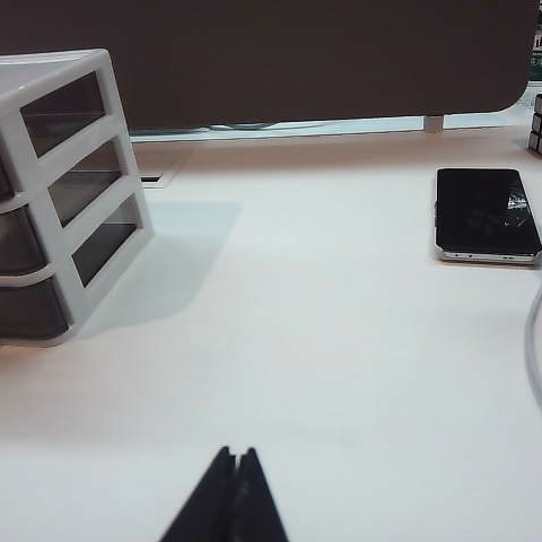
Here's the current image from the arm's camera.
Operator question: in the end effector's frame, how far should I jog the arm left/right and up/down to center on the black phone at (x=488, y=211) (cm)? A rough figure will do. 17 to the right; 10 down
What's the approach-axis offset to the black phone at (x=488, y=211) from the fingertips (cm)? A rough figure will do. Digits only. 34
